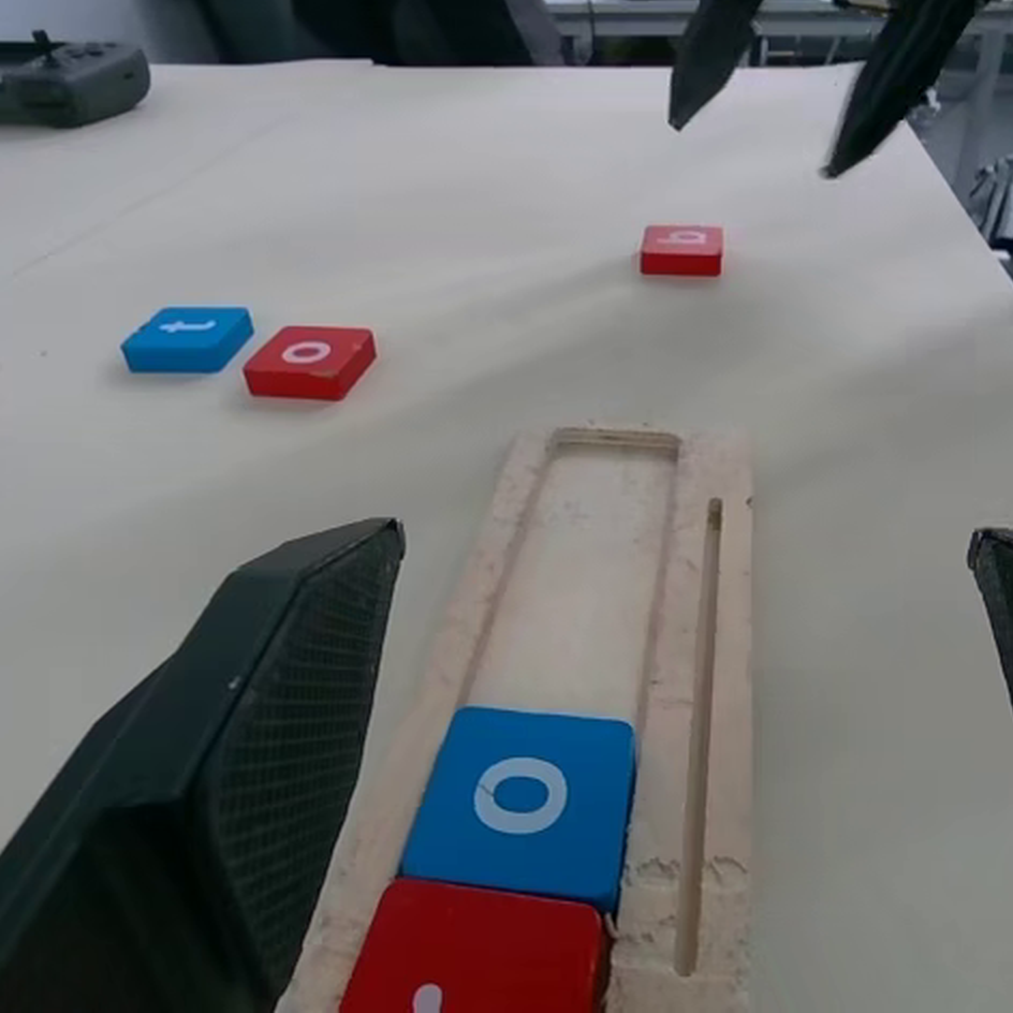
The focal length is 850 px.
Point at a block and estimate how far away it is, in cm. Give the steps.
Pixel: (524, 810)
Edges: (428, 784), (627, 819)
Span in the image = sqrt((627 - 428)**2 + (819 - 784)**2) = 202 px
Actual span ~ 3.0 cm
Distance = focal length * actual span / span in the image = 850 * 3.0 / 202 = 12.6 cm
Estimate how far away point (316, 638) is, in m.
0.074
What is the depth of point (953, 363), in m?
0.256
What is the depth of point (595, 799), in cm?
12.4
